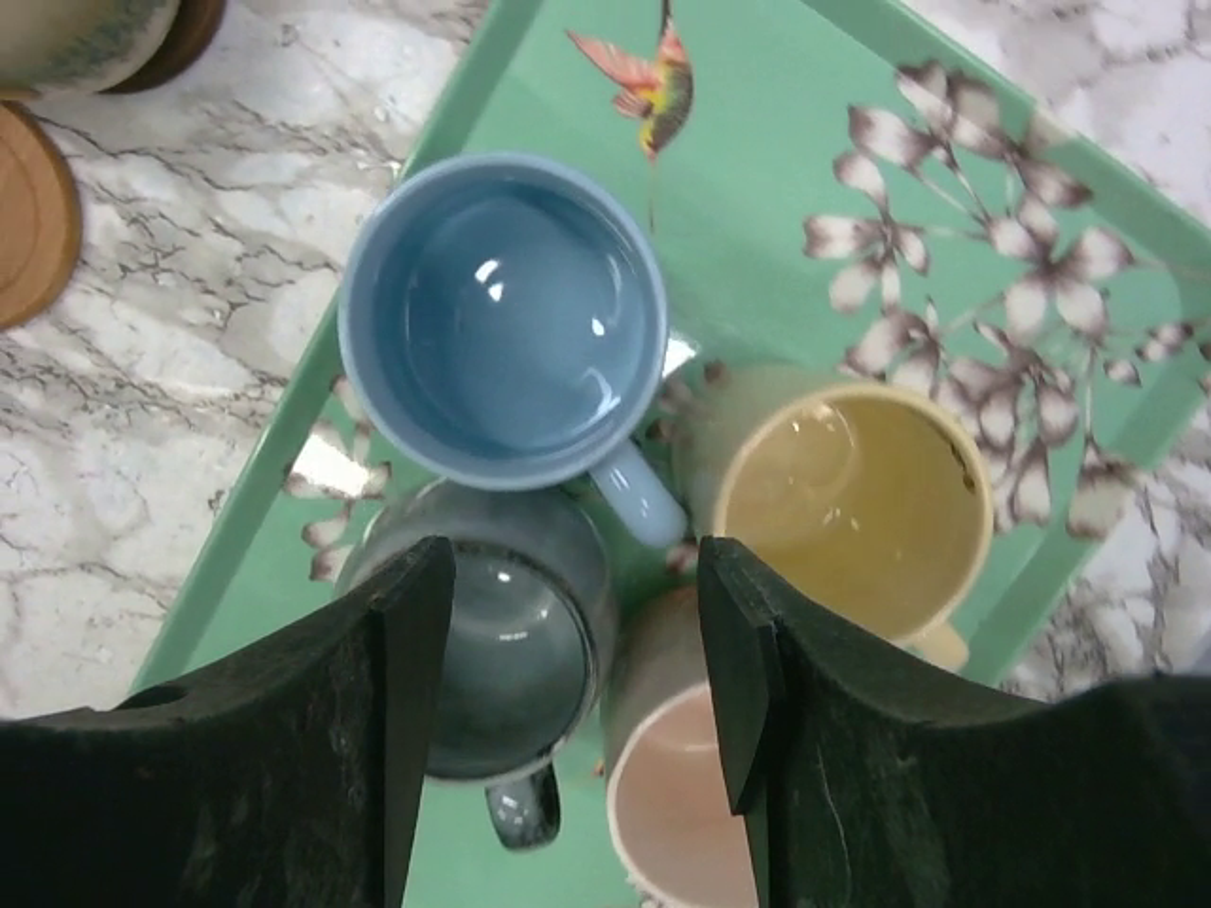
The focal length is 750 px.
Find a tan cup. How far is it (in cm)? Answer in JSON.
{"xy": [846, 481], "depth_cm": 29.5}
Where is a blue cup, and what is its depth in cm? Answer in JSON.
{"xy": [502, 316], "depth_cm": 28.0}
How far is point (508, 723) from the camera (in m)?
0.251
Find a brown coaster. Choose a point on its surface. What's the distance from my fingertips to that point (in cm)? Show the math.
Where the fingertips would meet: pixel (574, 549), depth: about 14.9 cm
Brown coaster: pixel (40, 207), depth: about 26.8 cm
Forward = object depth - fingertip depth = 26.8 - 14.9 = 11.9 cm
Right of the fingertips: about -20.0 cm
Down from the fingertips: about -10.9 cm
Total distance = sqrt(forward^2 + right^2 + down^2) = sqrt(11.9^2 + (-20.0)^2 + (-10.9)^2) = 25.7 cm
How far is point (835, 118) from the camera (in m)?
0.278
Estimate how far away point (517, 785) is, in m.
0.239
